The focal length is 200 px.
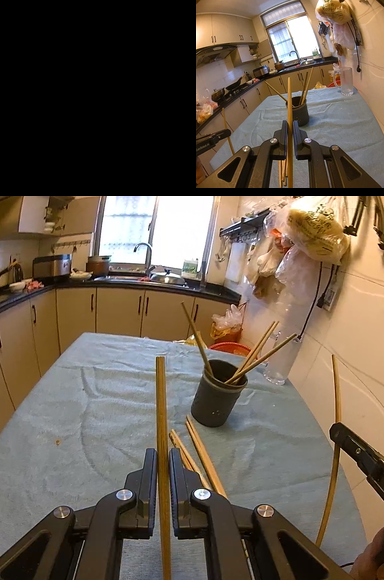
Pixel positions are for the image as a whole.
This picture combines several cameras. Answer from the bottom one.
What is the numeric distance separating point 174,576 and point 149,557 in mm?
38

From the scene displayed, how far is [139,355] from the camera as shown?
0.54m

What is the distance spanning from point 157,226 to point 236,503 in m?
2.21

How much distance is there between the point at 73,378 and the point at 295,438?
51.0 cm

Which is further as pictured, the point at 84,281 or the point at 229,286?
the point at 229,286

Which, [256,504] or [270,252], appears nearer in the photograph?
[256,504]

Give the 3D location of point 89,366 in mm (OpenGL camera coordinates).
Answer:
(-240, 54, -438)

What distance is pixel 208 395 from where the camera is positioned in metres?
0.34

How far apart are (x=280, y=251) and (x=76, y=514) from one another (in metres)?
1.11

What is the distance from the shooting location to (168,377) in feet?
1.56

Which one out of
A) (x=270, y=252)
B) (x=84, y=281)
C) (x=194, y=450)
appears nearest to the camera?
(x=194, y=450)

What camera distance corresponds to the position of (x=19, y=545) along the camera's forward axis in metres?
0.03

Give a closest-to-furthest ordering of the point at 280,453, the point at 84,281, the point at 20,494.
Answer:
the point at 20,494, the point at 280,453, the point at 84,281

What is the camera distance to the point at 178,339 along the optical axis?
1.59m

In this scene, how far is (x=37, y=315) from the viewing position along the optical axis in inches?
40.41

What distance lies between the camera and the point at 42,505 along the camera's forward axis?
0.17 metres

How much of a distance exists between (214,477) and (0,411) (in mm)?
1197

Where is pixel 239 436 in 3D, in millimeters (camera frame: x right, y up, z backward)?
(91, -91, -373)

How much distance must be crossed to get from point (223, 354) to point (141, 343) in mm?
265

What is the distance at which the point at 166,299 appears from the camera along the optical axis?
4.581 feet

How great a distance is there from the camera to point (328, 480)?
324mm

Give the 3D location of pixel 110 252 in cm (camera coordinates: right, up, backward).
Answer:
(-77.0, 142.6, -162.8)

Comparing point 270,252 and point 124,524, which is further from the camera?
point 270,252
